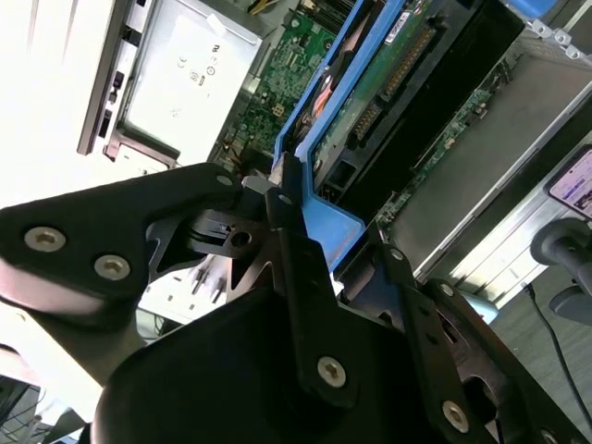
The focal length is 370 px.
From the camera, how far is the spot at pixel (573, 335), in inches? 73.0 in.
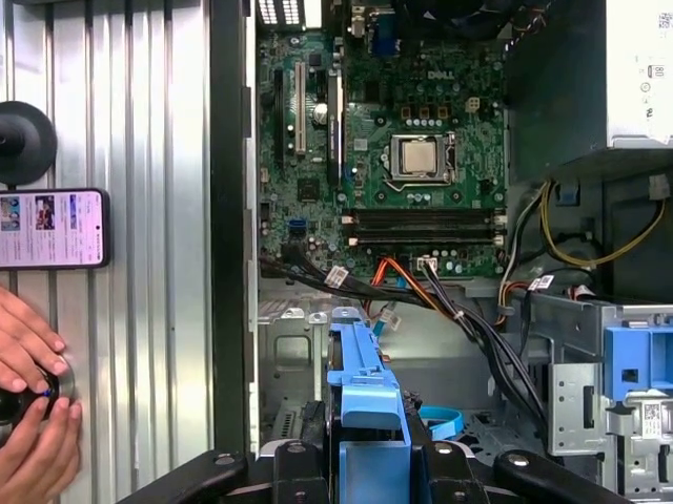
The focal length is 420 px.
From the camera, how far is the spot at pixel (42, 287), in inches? 16.5 in.
